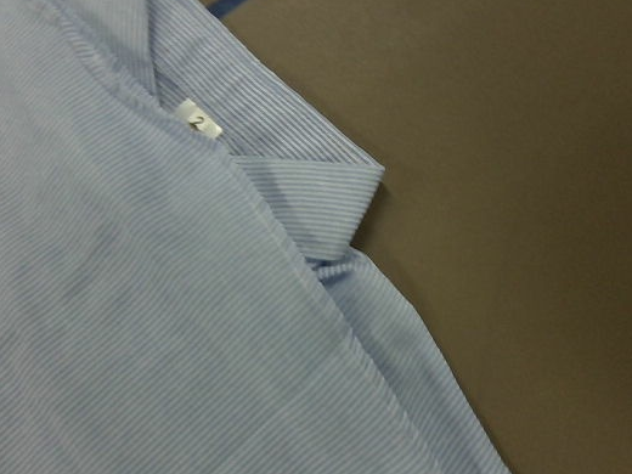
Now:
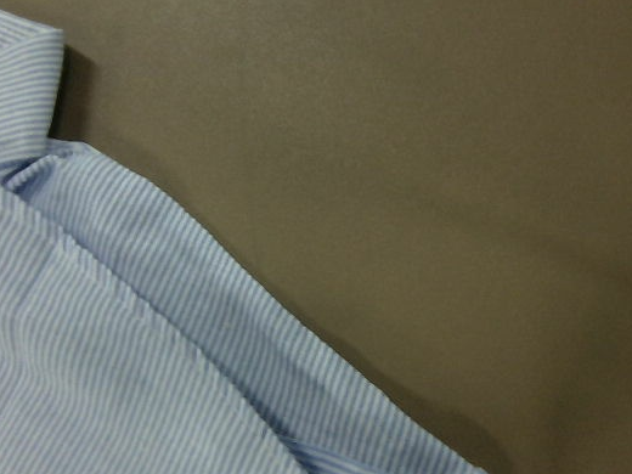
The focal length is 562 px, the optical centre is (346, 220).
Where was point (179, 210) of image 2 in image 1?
[430, 340]
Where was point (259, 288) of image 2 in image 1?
[476, 420]
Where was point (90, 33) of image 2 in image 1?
[396, 172]
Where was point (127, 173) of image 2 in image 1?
[403, 299]
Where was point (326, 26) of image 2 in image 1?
[584, 248]
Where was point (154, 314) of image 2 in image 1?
[401, 417]
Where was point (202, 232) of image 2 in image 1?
[443, 363]
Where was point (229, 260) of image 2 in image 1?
[458, 391]
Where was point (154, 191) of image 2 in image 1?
[418, 320]
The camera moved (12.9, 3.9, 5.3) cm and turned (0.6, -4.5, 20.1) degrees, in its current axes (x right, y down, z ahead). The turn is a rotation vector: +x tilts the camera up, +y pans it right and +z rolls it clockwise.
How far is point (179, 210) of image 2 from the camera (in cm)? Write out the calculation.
In image 1: (430, 340)
Lens distortion: small
With the camera's turn undone = (430, 340) rotated by (-0.6, 4.5, -20.1) degrees = (513, 304)
Disparity in x = 513 − 179 = 334 px
Pixels from centre = 513 − 346 = 167 px
Depth = (focal length × move right − pixels from centre × move ahead) / disparity = (562 × 12.9 − 167 × 5.3) / 334 = (7249.8 − 885.1) / 334 = 6364.7 / 334 = 19.1 cm
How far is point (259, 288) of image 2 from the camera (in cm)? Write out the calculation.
In image 1: (476, 420)
Lens distortion: small
With the camera's turn undone = (476, 420) rotated by (-0.6, 4.5, -20.1) degrees = (587, 365)
Disparity in x = 587 − 259 = 328 px
Pixels from centre = 587 − 346 = 241 px
Depth = (focal length × move right − pixels from centre × move ahead) / disparity = (562 × 12.9 − 241 × 5.3) / 328 = (7249.8 − 1277.3) / 328 = 5972.5 / 328 = 18.2 cm
